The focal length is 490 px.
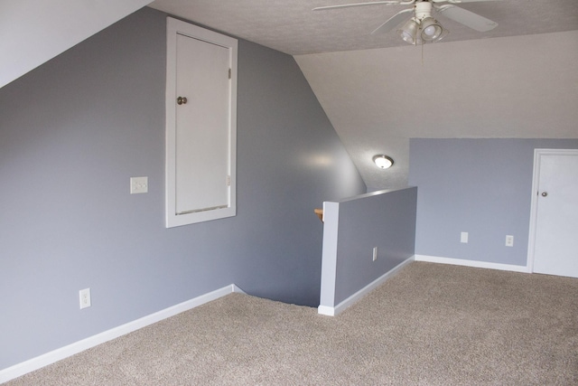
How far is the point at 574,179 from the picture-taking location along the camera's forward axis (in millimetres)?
4656

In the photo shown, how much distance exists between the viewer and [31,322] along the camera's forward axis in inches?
103

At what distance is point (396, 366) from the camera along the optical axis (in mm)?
2746

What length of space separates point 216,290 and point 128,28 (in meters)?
2.03

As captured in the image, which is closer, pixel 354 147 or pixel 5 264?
pixel 5 264

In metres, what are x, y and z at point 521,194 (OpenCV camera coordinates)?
(2.31, 0.02, 4.88)

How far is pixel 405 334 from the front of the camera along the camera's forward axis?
3227mm

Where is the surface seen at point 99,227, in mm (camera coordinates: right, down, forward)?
(-1137, 206, 2949)

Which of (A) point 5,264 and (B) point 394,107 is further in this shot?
(B) point 394,107

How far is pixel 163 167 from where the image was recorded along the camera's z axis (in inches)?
132

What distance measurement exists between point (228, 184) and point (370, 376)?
193 cm

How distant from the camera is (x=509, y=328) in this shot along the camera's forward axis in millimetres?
3377

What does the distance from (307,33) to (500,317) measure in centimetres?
256

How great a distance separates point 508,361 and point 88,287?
249 cm

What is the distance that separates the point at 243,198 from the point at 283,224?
29.0 inches

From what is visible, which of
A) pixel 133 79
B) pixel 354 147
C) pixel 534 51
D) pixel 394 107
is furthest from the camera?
pixel 354 147

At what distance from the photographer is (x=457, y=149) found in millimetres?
5148

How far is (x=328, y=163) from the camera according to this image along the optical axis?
5.57 metres

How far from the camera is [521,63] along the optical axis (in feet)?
12.9

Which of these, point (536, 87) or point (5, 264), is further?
point (536, 87)

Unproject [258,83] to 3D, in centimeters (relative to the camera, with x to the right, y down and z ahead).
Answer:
(-26, -96, 429)

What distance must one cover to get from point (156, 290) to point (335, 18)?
222 cm

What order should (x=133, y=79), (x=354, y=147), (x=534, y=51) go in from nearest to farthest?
(x=133, y=79), (x=534, y=51), (x=354, y=147)
